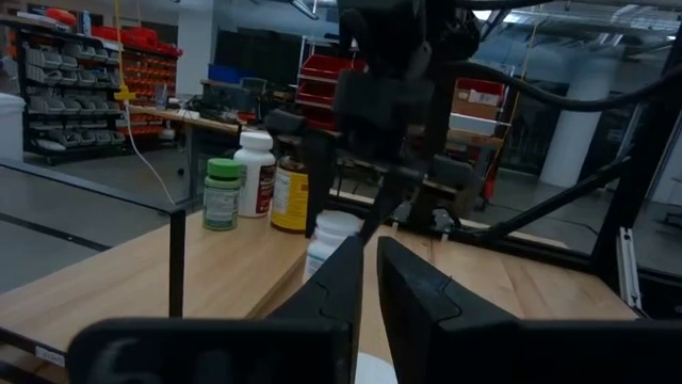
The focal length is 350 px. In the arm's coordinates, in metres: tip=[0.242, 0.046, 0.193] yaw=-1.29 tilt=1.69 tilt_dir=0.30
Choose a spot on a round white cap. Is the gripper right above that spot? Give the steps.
Round white cap: at (337, 222)
Going straight down, the gripper lands: below the image
Offset right in the image ≈ -0.007 m
Offset up in the image ≈ 0.183 m
Image right, in the arm's axes = (cos(yaw), sin(yaw)) = (cos(-1.29), sin(-1.29)) = (0.277, -0.961)
Image up, in the arm's axes = (-sin(yaw), cos(yaw)) = (0.961, 0.277)
Move = offset right × image right + offset up × image up = -0.007 × (0.277, -0.961) + 0.183 × (0.961, 0.277) = (0.174, 0.057) m
Target = tip + move = (0.242, 0.046) + (0.174, 0.057) = (0.416, 0.103) m
Length of the move = √(0.174² + 0.057²) = 0.183 m
Lined up (within 0.02 m)? 0.183 ≥ 0.02, so no
